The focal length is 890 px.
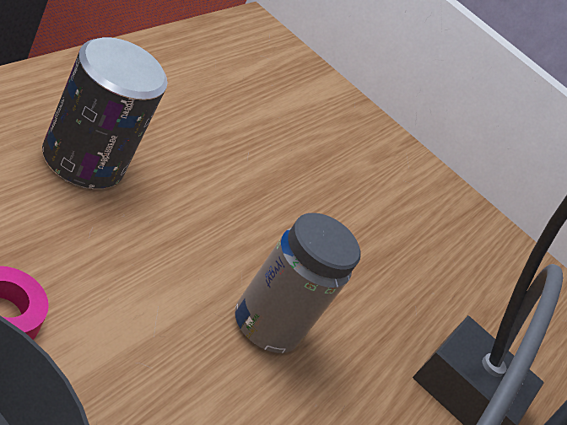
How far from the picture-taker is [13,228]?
68.4cm

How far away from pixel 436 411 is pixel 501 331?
88mm

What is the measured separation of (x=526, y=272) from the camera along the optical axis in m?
0.704

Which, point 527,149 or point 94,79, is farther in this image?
point 527,149

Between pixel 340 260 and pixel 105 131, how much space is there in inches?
8.42

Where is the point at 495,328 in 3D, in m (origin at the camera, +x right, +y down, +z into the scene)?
(0.208, 0.114, 0.883)

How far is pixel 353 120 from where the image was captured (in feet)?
3.413

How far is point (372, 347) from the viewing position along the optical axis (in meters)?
0.779

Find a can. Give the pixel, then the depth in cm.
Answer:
(103,113), 69.5 cm

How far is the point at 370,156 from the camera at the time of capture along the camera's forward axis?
1001mm

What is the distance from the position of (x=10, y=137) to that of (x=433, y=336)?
0.418 metres

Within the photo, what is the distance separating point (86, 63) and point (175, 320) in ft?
0.690

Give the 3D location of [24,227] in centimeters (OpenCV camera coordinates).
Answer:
(-20.1, 1.1, 68.9)

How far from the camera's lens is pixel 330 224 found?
685 mm

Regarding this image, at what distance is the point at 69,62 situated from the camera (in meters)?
0.864

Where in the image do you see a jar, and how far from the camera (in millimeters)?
(297, 282), 663 millimeters

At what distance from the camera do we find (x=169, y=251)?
0.745 m
